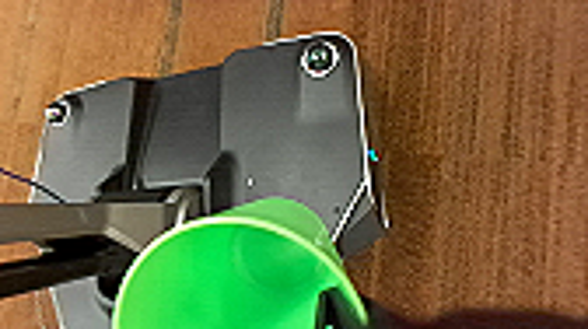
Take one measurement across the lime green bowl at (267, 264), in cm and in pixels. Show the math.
Real size ≈ 8.8 cm
Edges: (134, 264), (341, 264)
Size in pixels = 341 − 134 = 207 px
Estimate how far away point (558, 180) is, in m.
0.612
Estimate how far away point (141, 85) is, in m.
0.600
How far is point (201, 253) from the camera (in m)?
0.157
